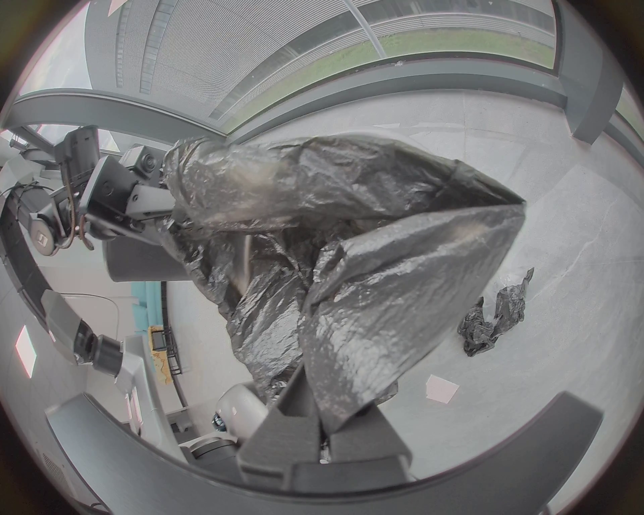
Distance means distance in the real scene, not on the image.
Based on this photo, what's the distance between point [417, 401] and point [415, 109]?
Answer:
623 mm.
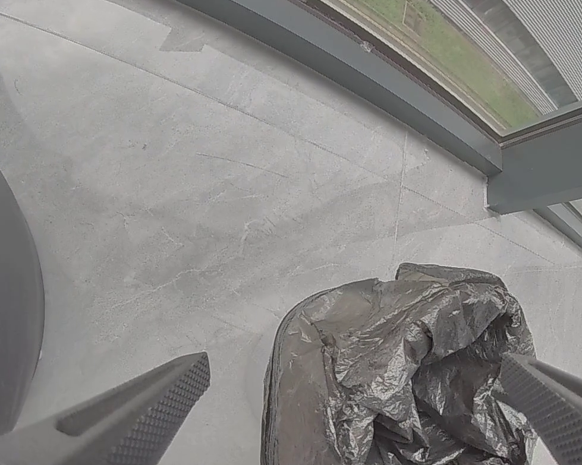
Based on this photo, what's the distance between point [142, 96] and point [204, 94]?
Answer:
73 mm.
